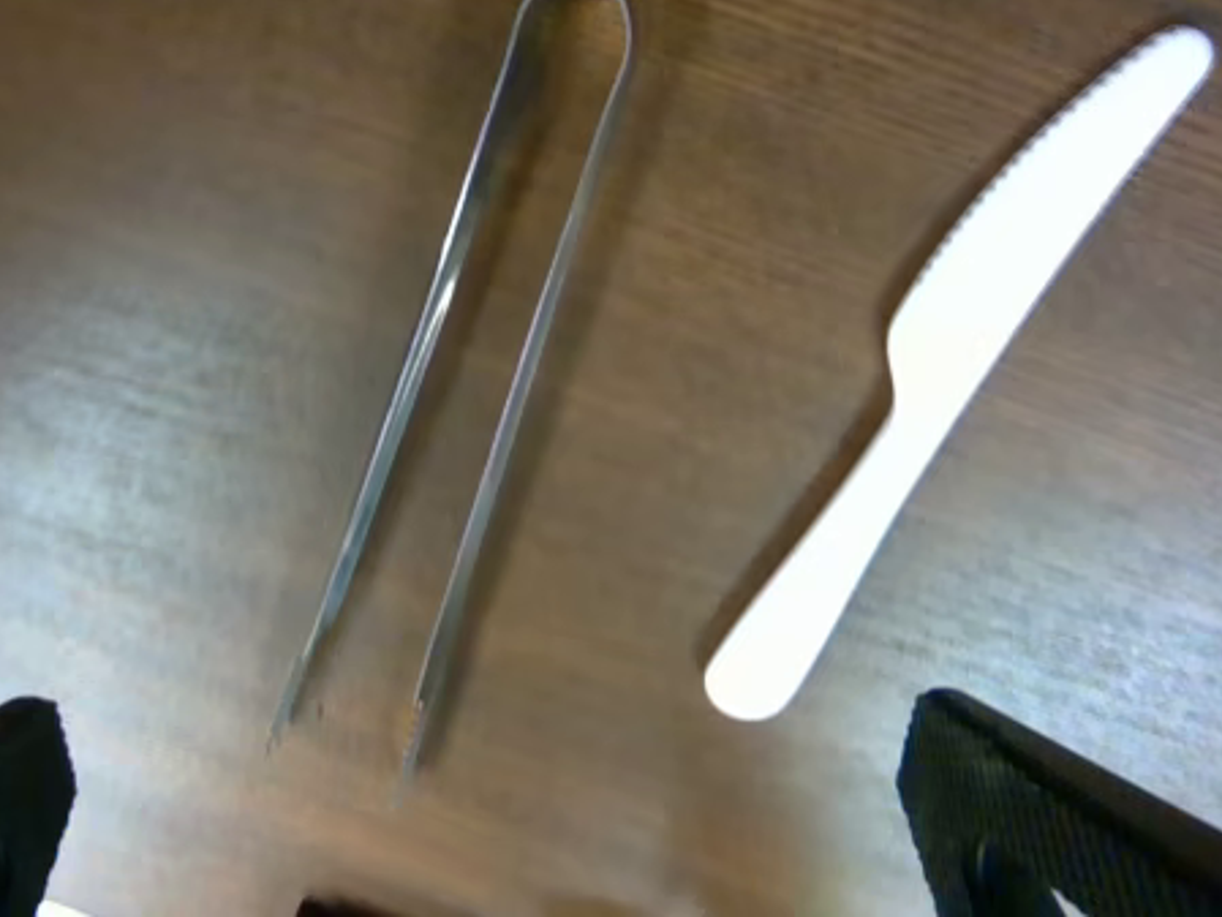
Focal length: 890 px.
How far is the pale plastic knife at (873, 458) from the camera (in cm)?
18.8
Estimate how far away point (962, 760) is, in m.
0.084
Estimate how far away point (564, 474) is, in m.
0.215
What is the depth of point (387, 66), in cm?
18.0
